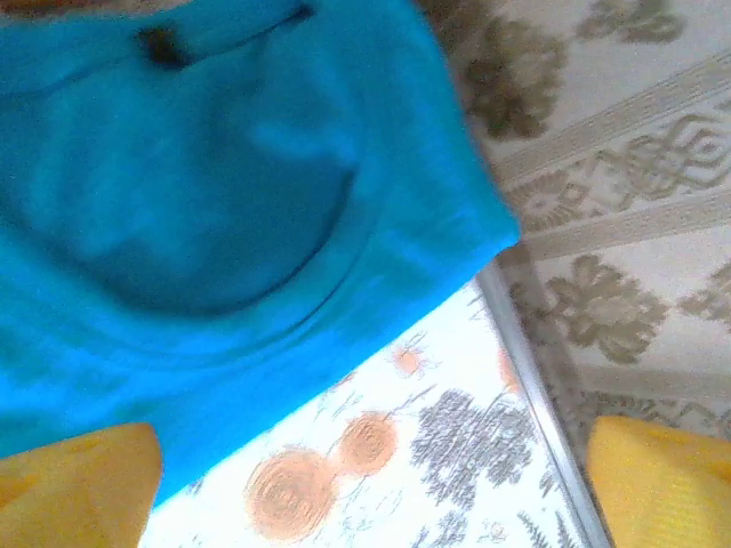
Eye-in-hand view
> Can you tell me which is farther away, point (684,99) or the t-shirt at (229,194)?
point (684,99)
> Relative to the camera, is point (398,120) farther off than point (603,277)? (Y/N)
N
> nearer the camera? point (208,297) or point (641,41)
point (208,297)
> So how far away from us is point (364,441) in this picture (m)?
0.207
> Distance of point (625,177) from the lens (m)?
0.215
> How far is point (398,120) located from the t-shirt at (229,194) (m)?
0.083
